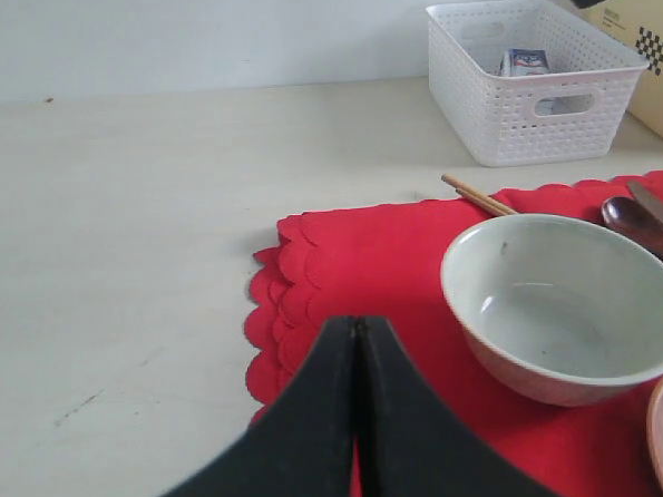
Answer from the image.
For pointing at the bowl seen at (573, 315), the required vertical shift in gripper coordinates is down.
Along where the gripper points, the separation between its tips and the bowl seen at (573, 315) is 20.1 cm.
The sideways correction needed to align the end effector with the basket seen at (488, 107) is 11.2 cm to the right.
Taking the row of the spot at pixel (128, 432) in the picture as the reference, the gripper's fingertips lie above it.
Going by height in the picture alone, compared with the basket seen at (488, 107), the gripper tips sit lower.
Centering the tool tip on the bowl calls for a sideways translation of 13.6 cm to the right.
